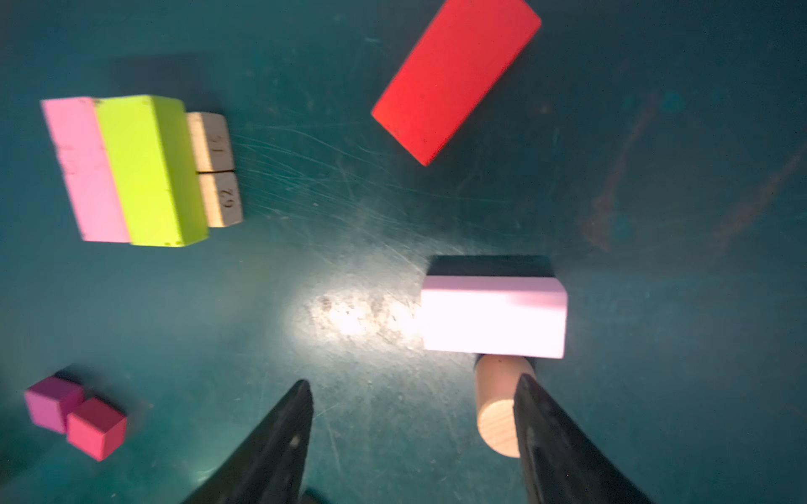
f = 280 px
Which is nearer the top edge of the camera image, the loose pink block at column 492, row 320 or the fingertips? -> the loose pink block at column 492, row 320
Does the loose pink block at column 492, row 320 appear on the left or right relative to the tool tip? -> right
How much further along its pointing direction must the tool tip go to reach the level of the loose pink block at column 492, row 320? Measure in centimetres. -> 3.1
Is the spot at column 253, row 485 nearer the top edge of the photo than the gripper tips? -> no
